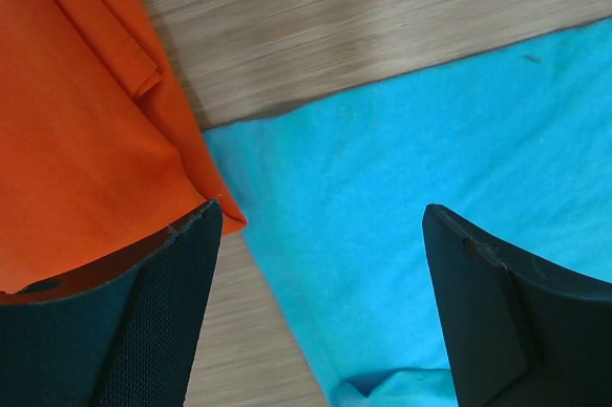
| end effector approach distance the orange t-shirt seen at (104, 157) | 48 millimetres |
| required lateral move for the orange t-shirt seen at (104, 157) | left |
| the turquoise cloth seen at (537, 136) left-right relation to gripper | right |
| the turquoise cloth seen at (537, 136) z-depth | 230 millimetres |
